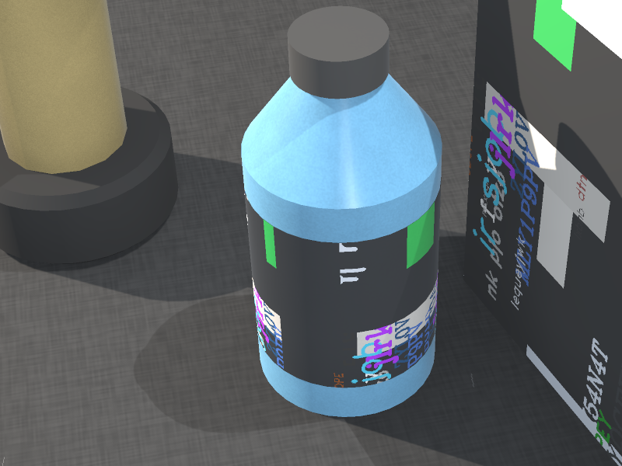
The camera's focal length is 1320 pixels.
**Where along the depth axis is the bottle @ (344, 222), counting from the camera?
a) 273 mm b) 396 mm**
b)

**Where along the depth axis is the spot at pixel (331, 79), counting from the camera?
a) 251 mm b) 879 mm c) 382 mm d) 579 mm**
c)

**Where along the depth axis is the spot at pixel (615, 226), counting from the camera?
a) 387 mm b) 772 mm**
a)

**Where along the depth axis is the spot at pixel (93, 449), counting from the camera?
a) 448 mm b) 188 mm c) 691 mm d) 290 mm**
a)

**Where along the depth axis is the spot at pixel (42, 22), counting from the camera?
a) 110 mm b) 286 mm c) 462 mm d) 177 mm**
c)

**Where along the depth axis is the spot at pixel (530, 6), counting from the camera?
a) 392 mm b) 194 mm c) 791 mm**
a)

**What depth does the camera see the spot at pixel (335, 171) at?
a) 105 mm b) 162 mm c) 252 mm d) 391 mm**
d)

